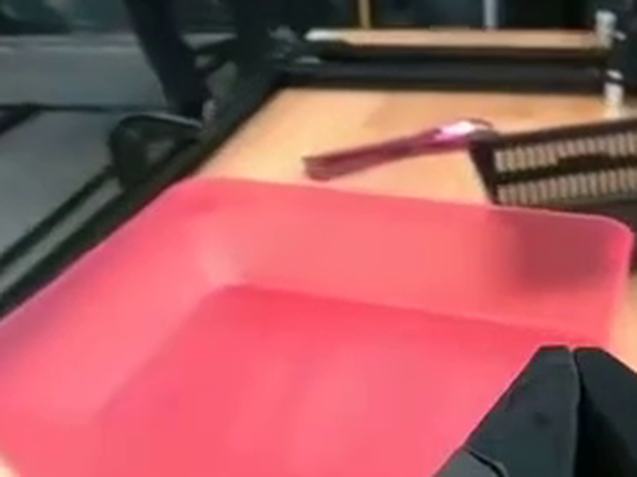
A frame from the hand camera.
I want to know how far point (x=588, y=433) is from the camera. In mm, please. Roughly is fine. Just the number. 82
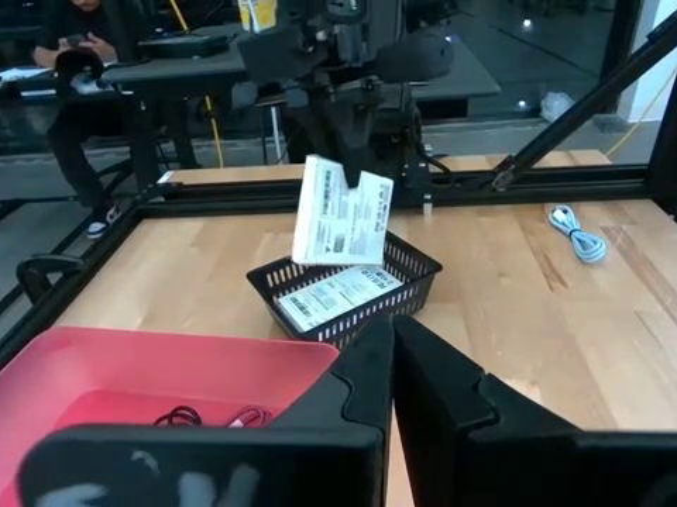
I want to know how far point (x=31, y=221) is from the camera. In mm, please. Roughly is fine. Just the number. 2569
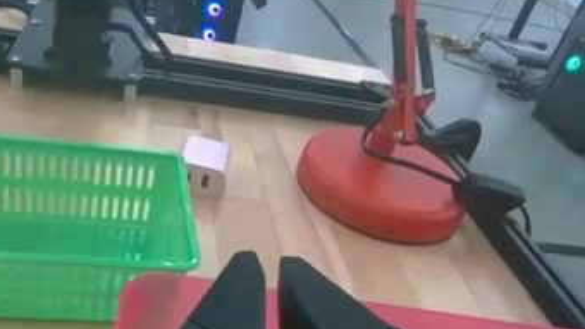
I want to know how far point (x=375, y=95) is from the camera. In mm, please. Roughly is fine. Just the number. 665
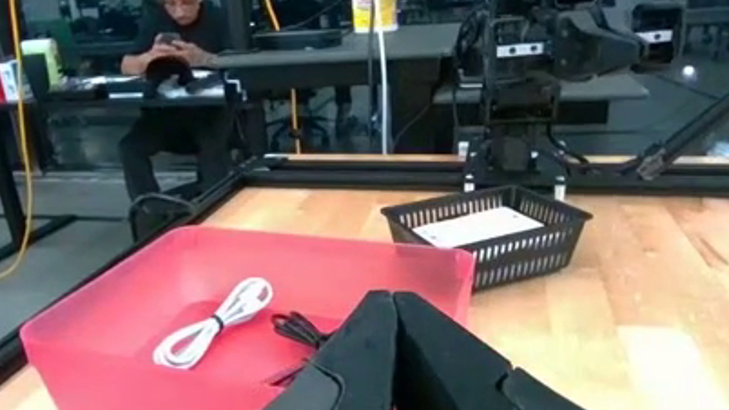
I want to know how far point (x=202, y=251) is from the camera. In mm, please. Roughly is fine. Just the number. 495
